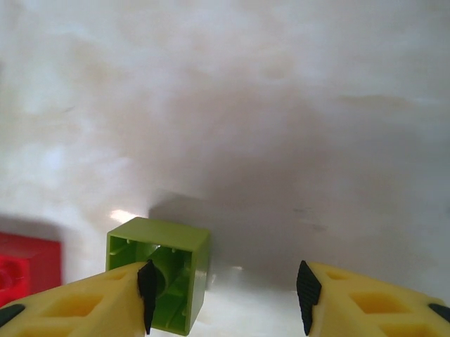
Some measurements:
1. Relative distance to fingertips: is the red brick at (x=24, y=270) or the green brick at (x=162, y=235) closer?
The green brick.
